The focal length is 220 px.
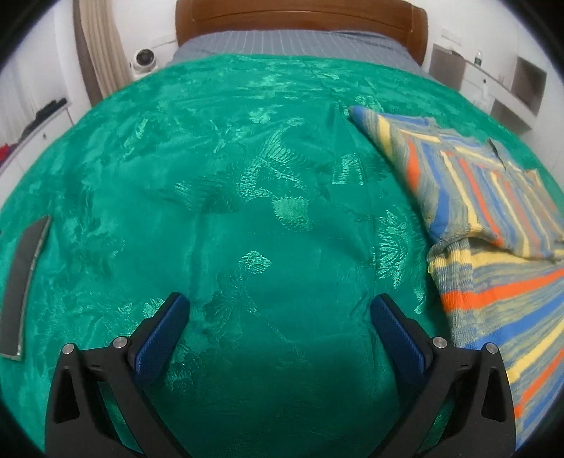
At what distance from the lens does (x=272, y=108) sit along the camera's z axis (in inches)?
7.91

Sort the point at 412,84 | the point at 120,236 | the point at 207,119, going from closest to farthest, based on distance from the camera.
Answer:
1. the point at 120,236
2. the point at 207,119
3. the point at 412,84

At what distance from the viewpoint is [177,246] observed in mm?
101

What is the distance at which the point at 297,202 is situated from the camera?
0.115 metres

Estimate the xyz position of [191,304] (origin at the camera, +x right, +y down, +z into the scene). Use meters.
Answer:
(-0.039, 0.034, 0.089)

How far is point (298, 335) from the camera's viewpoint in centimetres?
8.0

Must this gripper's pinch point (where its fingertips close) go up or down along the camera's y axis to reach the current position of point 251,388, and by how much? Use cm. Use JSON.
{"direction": "down", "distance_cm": 2.7}

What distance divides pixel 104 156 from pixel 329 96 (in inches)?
10.64

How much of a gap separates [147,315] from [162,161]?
0.113 m

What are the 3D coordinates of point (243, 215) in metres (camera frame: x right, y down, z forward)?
(-0.018, -0.008, 0.112)

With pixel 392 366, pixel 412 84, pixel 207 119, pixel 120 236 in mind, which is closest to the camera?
pixel 392 366

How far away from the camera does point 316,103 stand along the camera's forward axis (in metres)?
0.215

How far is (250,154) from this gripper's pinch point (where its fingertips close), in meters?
0.090

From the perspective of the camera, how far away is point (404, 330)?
2.60 inches

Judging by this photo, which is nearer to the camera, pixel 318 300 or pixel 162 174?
pixel 318 300

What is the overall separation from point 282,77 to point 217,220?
1.086ft

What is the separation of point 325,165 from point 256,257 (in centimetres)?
7.7

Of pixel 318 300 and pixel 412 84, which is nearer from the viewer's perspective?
pixel 318 300

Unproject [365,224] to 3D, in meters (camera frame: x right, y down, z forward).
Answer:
(0.046, -0.003, 0.108)

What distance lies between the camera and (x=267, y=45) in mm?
756

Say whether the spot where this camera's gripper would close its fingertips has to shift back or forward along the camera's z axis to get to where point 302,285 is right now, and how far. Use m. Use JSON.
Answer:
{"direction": "back", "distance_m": 0.039}

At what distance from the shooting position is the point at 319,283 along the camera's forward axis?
0.092 meters

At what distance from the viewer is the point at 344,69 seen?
0.421 meters

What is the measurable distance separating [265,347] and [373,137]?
16.6cm

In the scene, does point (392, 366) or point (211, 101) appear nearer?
point (392, 366)

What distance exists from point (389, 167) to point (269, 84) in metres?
0.241

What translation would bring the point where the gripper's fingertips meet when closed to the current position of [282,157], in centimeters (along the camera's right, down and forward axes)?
(0.3, -8.4, 0.9)
